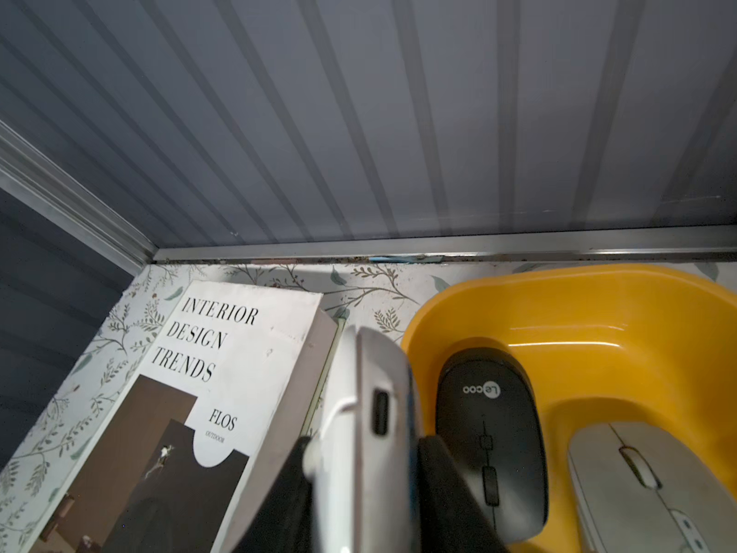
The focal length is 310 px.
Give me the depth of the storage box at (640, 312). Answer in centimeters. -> 17.3 centimeters.
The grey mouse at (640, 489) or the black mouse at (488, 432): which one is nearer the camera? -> The grey mouse.
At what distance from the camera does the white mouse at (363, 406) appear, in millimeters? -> 70 millimeters.
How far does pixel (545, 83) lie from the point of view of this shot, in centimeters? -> 19.4 centimeters.
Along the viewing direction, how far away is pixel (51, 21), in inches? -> 9.3 inches.
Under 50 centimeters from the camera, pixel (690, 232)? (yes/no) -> Yes.
